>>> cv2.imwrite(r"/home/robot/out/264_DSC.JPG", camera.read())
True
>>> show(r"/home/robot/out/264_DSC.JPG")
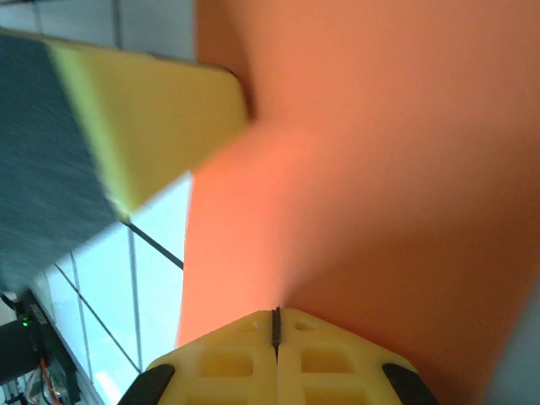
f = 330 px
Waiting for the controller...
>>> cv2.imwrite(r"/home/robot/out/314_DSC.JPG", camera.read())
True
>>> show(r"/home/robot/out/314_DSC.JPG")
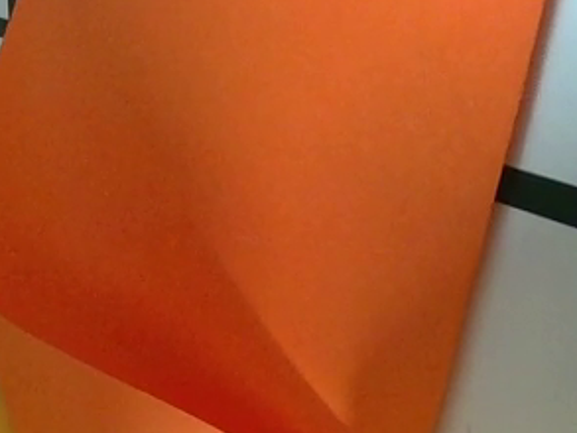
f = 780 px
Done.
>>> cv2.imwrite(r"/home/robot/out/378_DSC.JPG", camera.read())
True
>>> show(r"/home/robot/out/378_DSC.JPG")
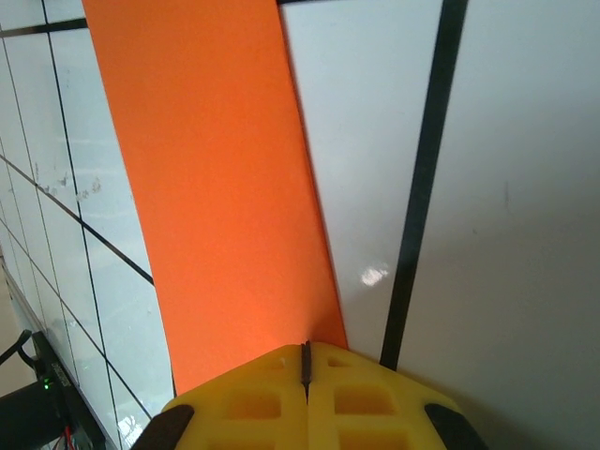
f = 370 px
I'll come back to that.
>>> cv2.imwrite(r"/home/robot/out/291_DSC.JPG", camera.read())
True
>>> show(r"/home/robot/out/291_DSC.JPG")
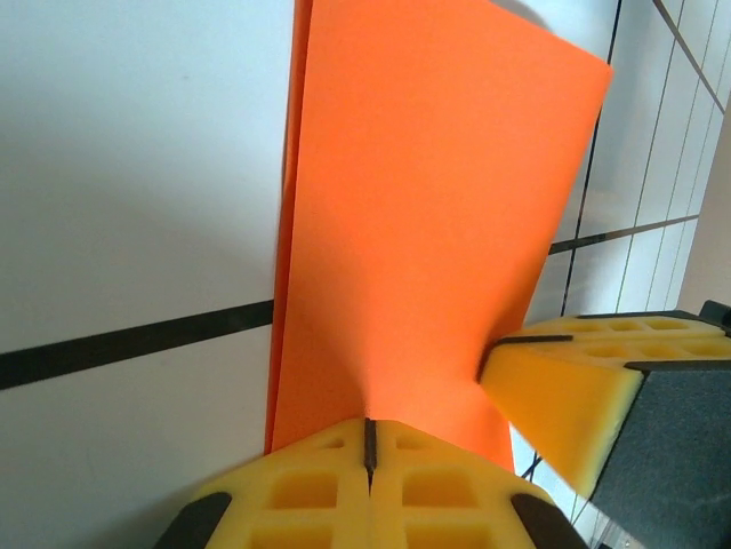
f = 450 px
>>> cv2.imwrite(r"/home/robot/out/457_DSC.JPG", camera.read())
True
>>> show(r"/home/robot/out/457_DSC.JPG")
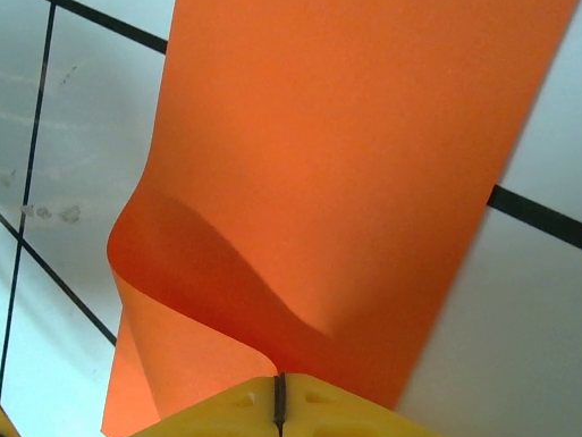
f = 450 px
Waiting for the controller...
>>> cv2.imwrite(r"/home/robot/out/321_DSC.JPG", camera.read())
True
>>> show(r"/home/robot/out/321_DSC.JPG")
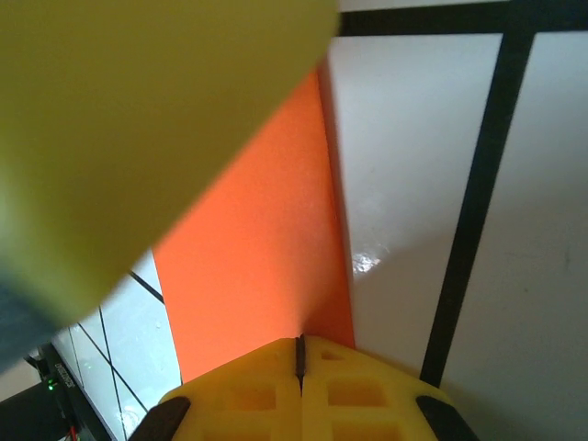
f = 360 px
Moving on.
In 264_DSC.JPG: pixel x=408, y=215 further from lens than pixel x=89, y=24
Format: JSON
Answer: {"value": false}
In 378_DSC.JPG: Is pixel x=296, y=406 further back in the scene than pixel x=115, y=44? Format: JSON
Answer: {"value": false}
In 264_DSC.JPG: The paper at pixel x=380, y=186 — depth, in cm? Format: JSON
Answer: {"value_cm": 6.9}
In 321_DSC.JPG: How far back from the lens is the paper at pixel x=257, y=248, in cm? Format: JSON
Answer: {"value_cm": 9.6}
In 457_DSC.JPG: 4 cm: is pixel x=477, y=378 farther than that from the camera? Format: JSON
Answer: {"value": true}
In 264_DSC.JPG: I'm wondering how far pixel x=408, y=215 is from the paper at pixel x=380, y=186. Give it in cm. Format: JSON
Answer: {"value_cm": 0.8}
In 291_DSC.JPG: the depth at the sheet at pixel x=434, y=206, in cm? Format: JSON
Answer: {"value_cm": 8.7}
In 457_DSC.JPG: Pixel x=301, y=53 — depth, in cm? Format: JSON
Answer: {"value_cm": 10.3}
